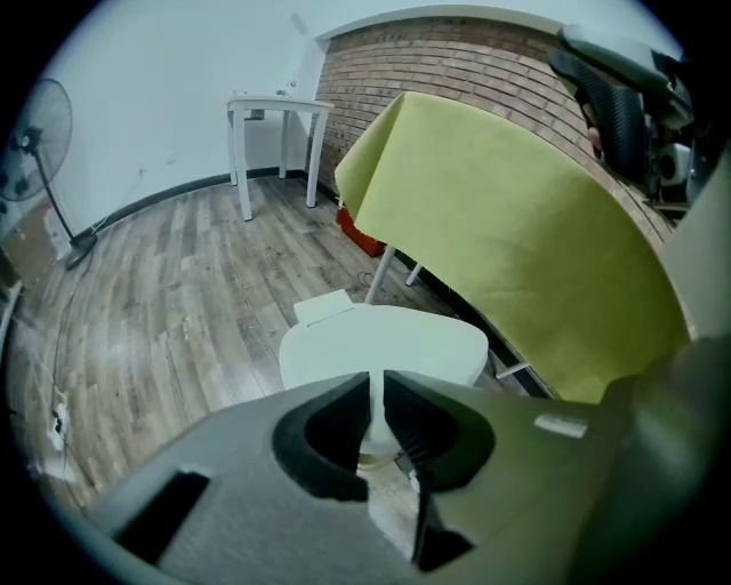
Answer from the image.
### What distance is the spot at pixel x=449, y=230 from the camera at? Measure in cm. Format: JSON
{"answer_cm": 24.9}

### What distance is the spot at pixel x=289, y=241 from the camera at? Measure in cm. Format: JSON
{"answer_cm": 97.1}

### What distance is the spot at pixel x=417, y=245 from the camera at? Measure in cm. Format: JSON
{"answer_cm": 29.1}

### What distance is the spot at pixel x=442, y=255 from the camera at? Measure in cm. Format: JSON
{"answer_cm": 26.9}

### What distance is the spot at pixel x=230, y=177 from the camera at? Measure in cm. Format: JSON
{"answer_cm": 125.8}

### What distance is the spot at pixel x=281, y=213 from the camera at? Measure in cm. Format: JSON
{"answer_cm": 114.2}

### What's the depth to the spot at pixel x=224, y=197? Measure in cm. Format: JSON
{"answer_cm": 111.4}

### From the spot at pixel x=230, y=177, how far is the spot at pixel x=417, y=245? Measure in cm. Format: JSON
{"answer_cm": 204.0}

